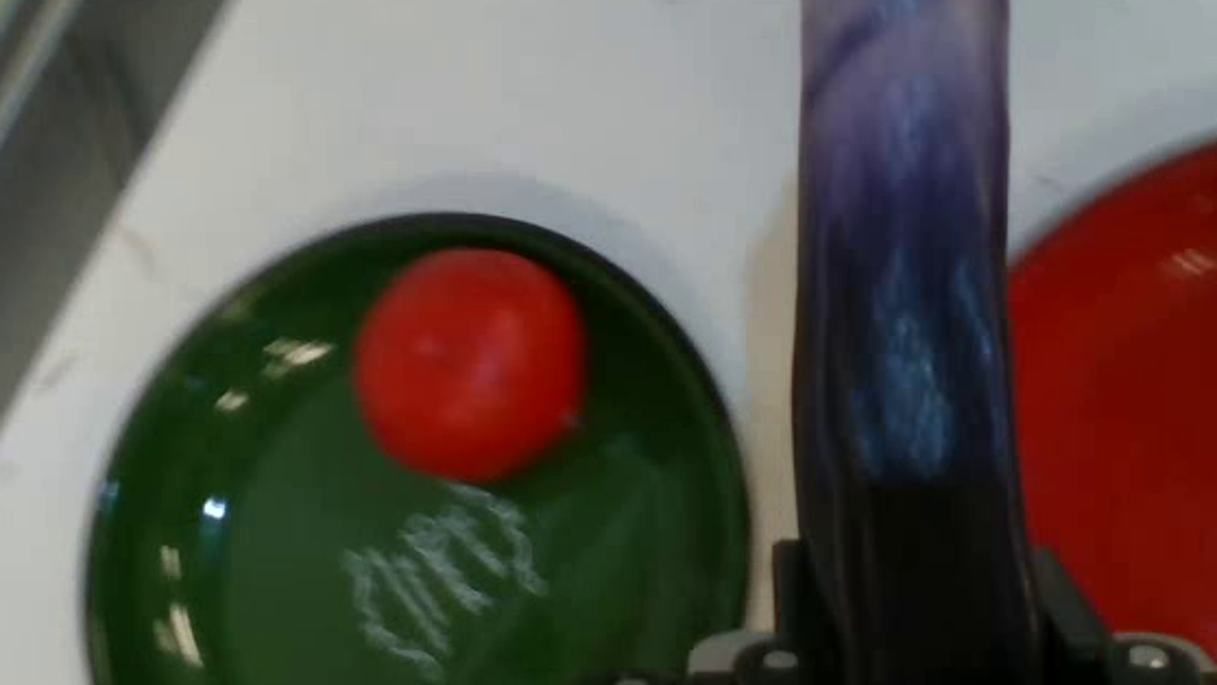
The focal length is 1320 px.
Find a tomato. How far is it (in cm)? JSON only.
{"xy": [470, 363], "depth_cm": 38.7}
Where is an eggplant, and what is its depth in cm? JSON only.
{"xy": [906, 302], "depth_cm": 15.3}
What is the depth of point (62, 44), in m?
0.645
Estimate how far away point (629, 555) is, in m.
0.422
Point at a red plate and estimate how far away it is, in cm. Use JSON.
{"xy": [1200, 433], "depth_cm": 38.9}
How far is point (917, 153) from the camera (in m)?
0.155
